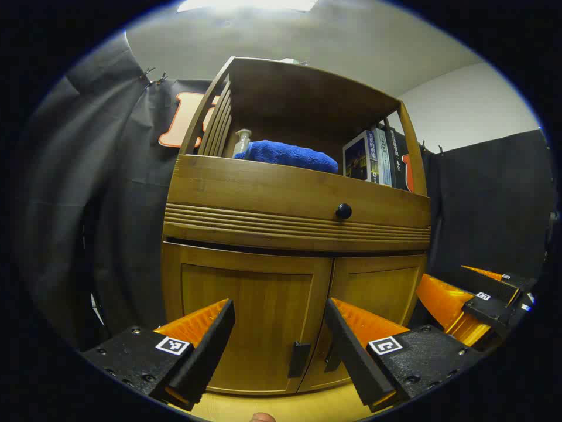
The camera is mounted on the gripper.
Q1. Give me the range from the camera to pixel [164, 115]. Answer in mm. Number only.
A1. 590

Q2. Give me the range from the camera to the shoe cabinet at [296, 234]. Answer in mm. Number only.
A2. 277

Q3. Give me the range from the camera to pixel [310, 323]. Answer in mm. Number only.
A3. 277

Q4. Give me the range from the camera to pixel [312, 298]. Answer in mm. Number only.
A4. 282

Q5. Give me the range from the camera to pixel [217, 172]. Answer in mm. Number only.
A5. 267

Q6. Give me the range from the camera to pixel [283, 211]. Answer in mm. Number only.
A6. 279

